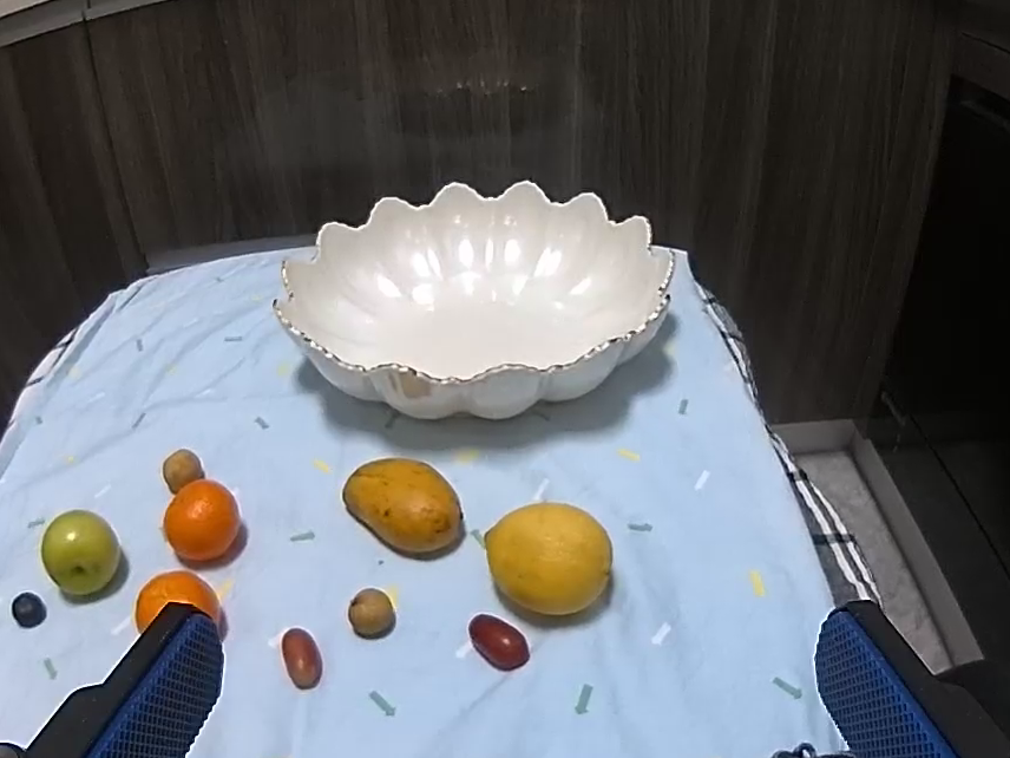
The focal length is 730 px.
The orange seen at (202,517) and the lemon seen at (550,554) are 7.6 inches apart.
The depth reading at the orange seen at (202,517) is 14.6 inches.
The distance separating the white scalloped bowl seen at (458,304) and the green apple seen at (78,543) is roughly 13.8 inches.
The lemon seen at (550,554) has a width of 2.3 inches.
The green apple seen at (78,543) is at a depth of 13.5 inches.
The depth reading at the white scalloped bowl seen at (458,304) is 23.3 inches.
